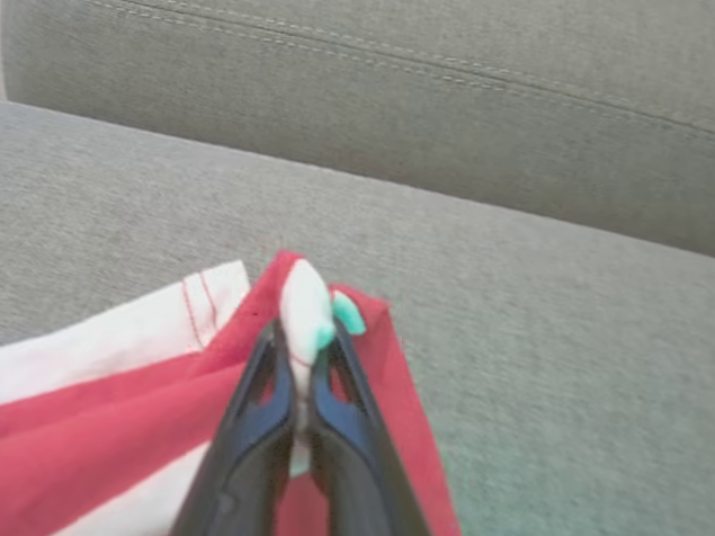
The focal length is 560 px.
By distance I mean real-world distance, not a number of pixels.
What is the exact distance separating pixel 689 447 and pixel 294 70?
0.774 ft

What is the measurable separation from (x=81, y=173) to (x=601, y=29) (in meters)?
0.253

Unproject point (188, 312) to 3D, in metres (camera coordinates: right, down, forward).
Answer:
(-0.044, 0.012, 0.139)

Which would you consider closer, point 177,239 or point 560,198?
point 177,239

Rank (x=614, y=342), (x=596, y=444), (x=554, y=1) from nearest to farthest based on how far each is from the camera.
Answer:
(x=596, y=444) → (x=614, y=342) → (x=554, y=1)

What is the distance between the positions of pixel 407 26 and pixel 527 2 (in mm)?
60

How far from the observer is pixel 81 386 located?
0.406ft

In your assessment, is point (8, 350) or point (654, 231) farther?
point (654, 231)

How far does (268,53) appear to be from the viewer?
28.7 centimetres

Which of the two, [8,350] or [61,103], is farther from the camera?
[61,103]

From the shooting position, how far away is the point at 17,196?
160 millimetres

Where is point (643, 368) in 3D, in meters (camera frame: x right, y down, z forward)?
(0.081, 0.029, 0.165)

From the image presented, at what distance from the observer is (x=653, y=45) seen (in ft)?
0.951

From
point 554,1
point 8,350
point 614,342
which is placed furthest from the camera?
point 554,1

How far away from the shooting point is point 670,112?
290mm

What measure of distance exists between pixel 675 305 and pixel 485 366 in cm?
7.5

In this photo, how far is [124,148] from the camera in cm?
18.5

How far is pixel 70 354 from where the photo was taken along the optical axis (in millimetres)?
127

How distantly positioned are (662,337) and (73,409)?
0.165 metres

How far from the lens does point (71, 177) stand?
170 millimetres

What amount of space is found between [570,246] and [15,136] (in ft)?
0.629

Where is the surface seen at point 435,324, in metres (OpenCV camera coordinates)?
(0.022, 0.016, 0.160)

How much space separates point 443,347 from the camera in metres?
0.155
